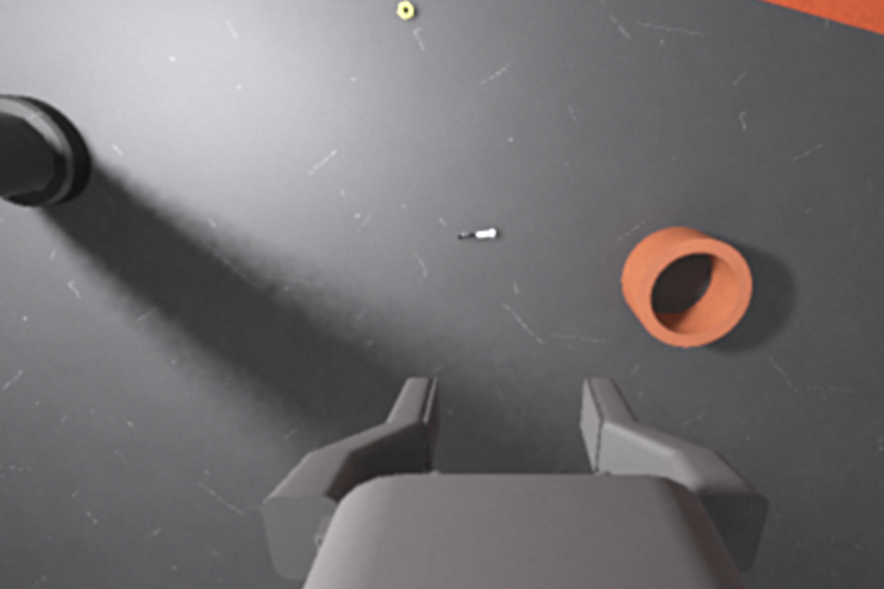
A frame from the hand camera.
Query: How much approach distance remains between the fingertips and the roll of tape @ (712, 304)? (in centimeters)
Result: 25.4 centimeters
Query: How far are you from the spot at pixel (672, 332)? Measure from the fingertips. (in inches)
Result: 11.1 inches
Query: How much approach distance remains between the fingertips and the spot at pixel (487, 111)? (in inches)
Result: 10.8 inches
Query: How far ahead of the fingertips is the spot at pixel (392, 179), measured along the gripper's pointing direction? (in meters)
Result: 0.275 meters
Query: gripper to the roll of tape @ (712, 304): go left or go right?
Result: right
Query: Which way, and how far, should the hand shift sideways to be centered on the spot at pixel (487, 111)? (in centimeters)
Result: left 1.3 centimeters
